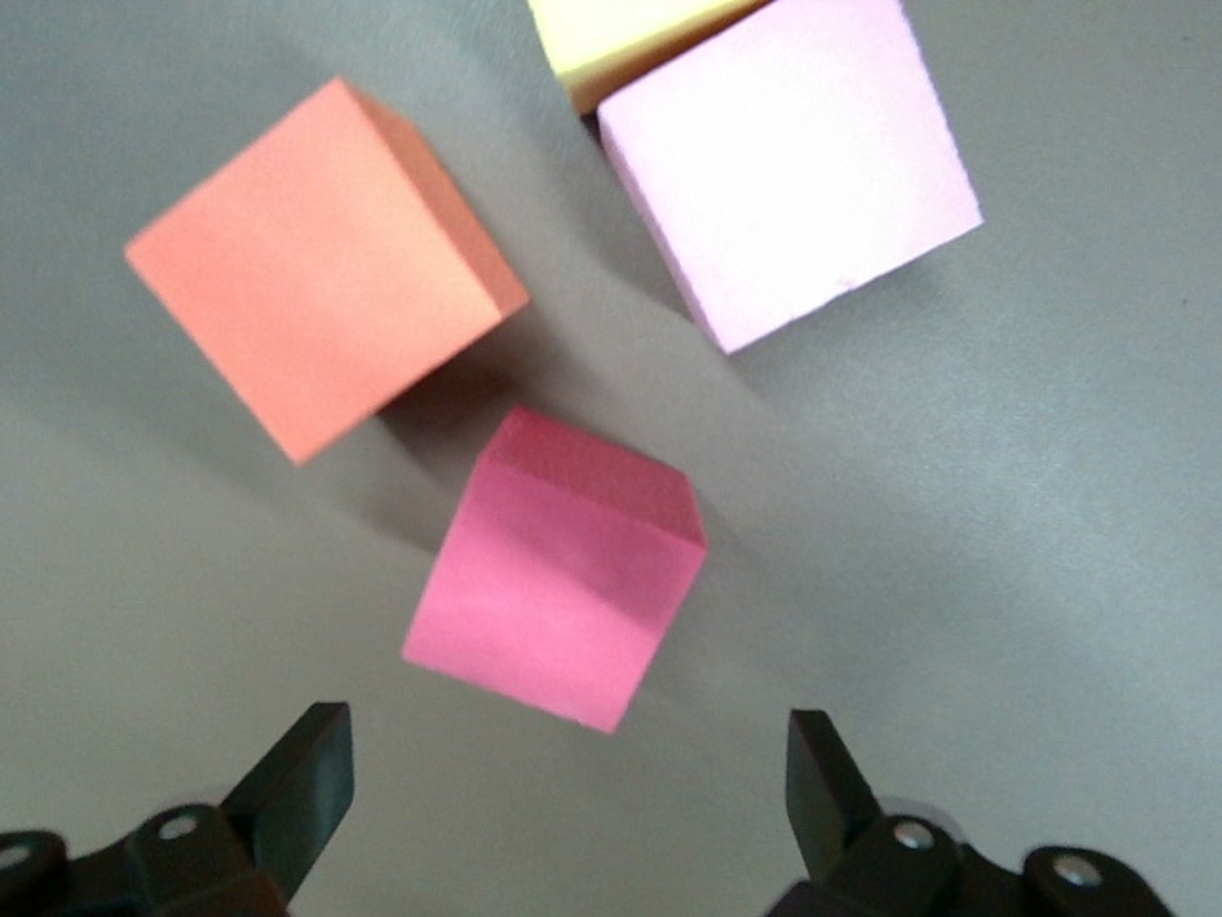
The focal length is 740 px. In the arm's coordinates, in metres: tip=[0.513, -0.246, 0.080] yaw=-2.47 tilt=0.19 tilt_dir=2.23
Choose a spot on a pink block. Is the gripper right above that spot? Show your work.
Pink block: at (569, 558)
Spot straight below the gripper: (577, 678)
Gap right in the picture ≈ 0.000 m
Gap up in the picture ≈ 0.033 m
Picture right, in the arm's axes = (cos(yaw), sin(yaw)) = (cos(-2.47), sin(-2.47)) = (-0.783, -0.622)
Picture up, in the arm's axes = (-sin(yaw), cos(yaw)) = (0.622, -0.783)
Move = gap right × picture right + gap up × picture up = 0.000 × (-0.783, -0.622) + 0.033 × (0.622, -0.783) = (0.021, -0.026) m
Target = tip + move = (0.513, -0.246) + (0.021, -0.026) = (0.534, -0.272) m
Distance to move = √(0.021² + (-0.026)²) = 0.033 m
Lined up (within 0.02 m)? 0.033 ≥ 0.02, so no
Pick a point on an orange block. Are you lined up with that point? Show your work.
Orange block: at (329, 268)
Spot straight below the gripper: (577, 678)
Gap right in the picture ≈ -0.051 m
Gap up in the picture ≈ 0.103 m
Picture right, in the arm's axes = (cos(yaw), sin(yaw)) = (cos(-2.47), sin(-2.47)) = (-0.783, -0.622)
Picture up, in the arm's axes = (-sin(yaw), cos(yaw)) = (0.622, -0.783)
Move = gap right × picture right + gap up × picture up = -0.051 × (-0.783, -0.622) + 0.103 × (0.622, -0.783) = (0.104, -0.049) m
Target = tip + move = (0.513, -0.246) + (0.104, -0.049) = (0.617, -0.295) m
Distance to move = √(0.104² + (-0.049)²) = 0.115 m
Lined up (within 0.02 m)? 0.115 ≥ 0.02, so no
